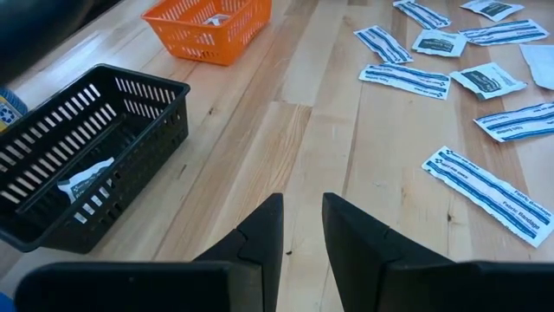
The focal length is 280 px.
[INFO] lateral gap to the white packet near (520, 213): 16.4cm right.
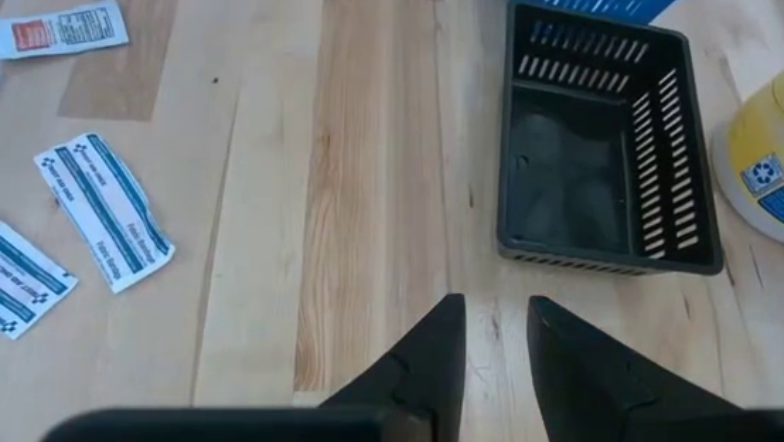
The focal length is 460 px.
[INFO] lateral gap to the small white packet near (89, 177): 19.9cm left.
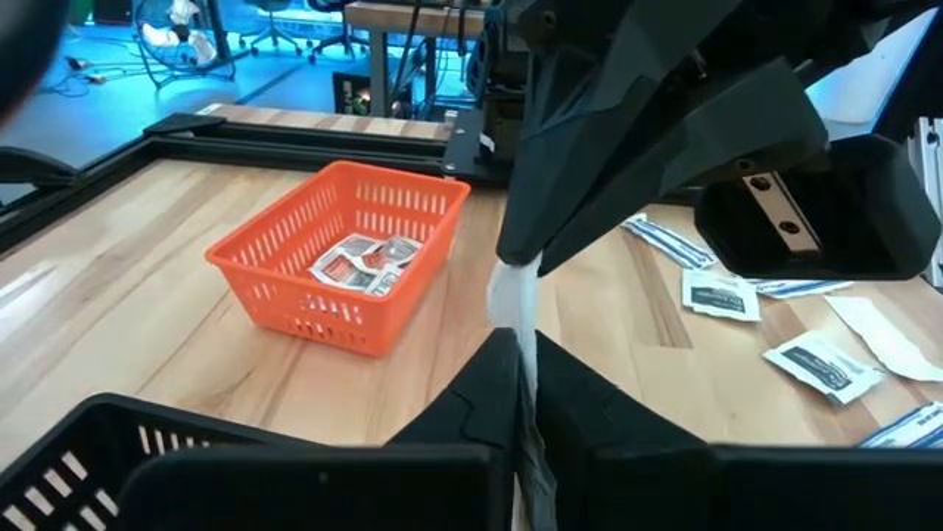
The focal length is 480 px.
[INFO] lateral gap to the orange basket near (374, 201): 9.3cm left.
